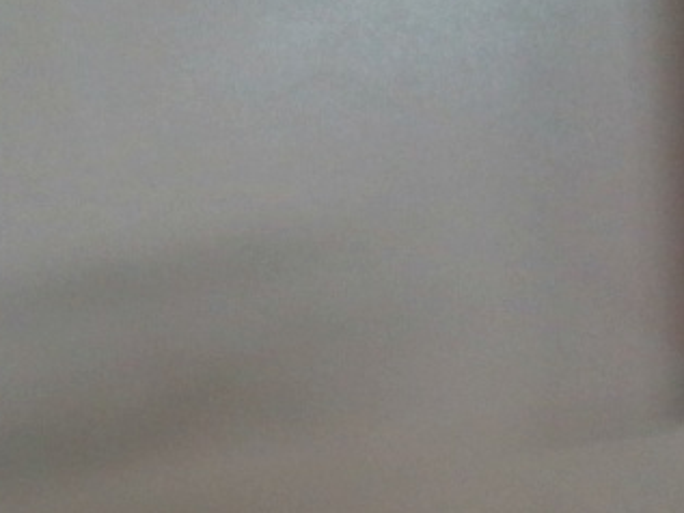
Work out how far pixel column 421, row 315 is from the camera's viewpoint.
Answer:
Close to 61.7 cm.
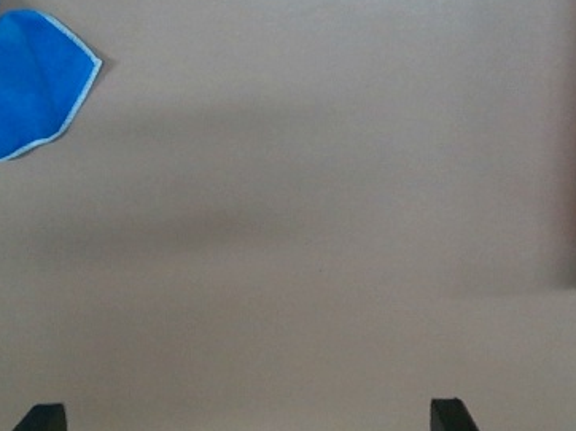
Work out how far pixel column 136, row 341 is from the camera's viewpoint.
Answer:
Close to 67.4 cm.
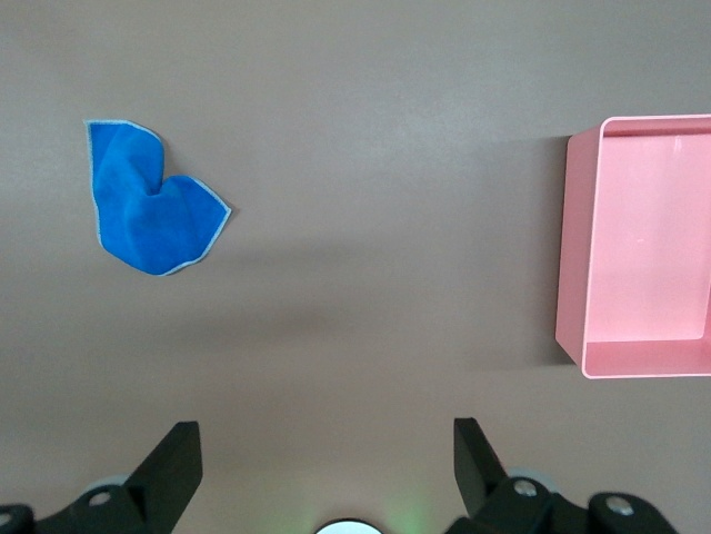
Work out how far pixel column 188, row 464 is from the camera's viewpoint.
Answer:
Close to 14.0 cm.
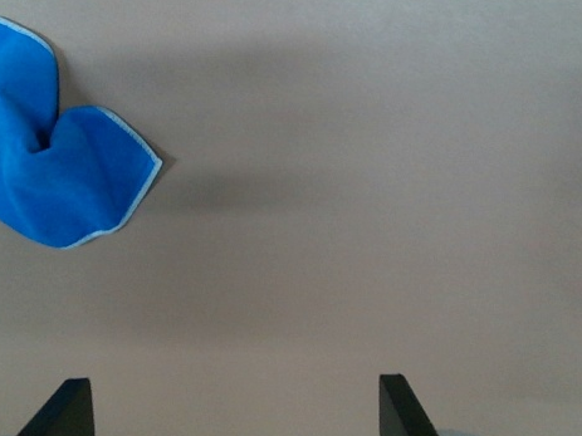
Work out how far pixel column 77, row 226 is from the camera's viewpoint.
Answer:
Close to 46.2 cm.
